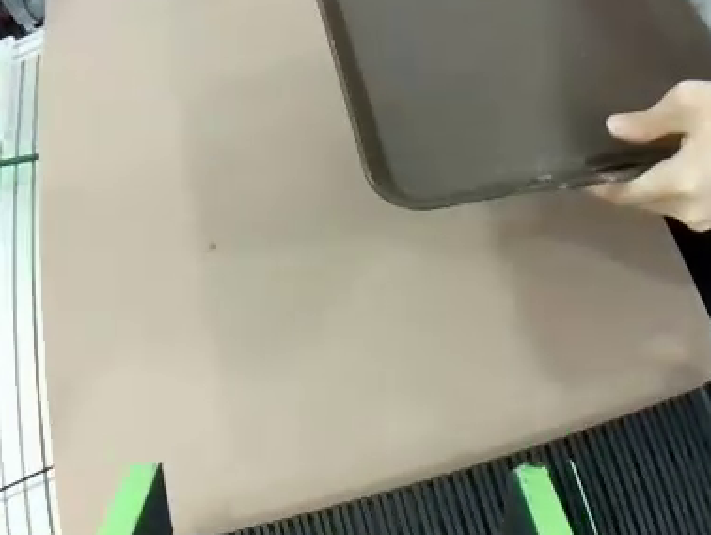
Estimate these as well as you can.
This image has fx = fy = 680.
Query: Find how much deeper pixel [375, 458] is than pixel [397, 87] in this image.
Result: 7.2 cm
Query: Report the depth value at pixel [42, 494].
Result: 66.8 cm
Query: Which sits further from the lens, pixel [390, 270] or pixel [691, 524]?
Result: Pixel [390, 270]
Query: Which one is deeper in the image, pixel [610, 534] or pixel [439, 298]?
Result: Pixel [439, 298]
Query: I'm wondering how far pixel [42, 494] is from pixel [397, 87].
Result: 57.5 cm
